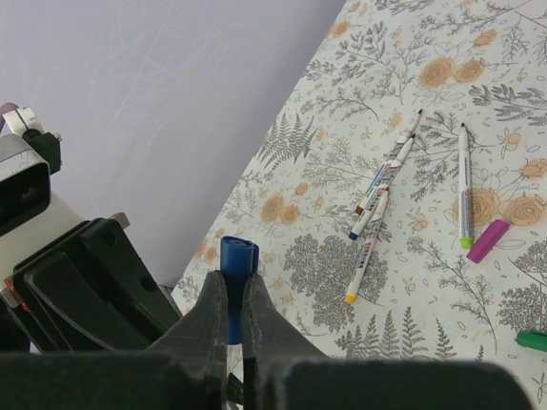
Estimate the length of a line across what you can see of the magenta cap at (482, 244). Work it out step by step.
True size ≈ 4.2 cm
Edges: (470, 260), (503, 221)
Size in the image = √((503 − 470)² + (260 − 221)²) = 51 px
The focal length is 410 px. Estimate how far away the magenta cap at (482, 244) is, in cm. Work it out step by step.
Distance = focal length × true size ÷ size in the image = 410 × 4.2 ÷ 51 = 33.8 cm
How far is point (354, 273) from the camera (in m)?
0.440
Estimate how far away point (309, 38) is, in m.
0.696
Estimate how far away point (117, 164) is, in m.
0.643
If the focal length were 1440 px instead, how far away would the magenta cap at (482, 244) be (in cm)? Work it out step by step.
Distance = focal length × true size ÷ size in the image = 1440 × 4.2 ÷ 51 = 118.6 cm
